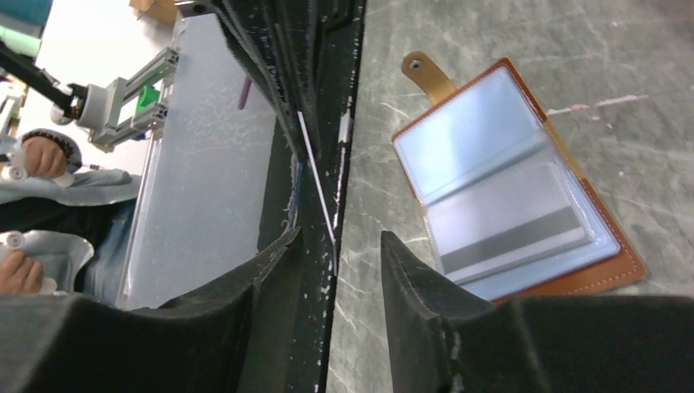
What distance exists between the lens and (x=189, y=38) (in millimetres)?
710

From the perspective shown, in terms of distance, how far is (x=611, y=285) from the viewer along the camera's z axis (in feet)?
0.588

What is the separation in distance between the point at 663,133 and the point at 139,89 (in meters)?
0.949

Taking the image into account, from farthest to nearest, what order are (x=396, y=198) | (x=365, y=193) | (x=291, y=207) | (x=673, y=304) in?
(x=291, y=207) > (x=365, y=193) > (x=396, y=198) > (x=673, y=304)

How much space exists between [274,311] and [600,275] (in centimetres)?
17.5

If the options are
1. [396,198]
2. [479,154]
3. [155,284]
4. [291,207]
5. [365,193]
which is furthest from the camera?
[155,284]

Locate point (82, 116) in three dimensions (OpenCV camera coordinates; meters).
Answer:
(-0.633, -0.191, 0.854)

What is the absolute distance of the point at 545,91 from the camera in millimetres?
226

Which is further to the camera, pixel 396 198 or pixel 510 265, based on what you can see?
pixel 396 198

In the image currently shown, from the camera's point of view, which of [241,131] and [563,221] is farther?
[241,131]

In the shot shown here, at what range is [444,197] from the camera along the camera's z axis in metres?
0.248

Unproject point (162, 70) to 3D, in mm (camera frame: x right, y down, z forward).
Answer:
(-386, -262, 743)

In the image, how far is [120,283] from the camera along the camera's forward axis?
0.690 metres

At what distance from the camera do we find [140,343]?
0.142 ft

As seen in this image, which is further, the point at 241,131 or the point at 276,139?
the point at 241,131

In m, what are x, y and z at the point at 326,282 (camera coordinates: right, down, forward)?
(-0.018, 0.077, 0.322)

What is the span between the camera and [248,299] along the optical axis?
3.10 inches

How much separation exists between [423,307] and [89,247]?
1114mm

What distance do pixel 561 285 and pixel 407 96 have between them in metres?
0.187

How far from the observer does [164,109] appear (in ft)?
2.332

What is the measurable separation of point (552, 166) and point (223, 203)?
39.1 cm

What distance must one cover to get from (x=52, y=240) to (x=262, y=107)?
810mm

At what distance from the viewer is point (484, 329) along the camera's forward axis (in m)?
0.039
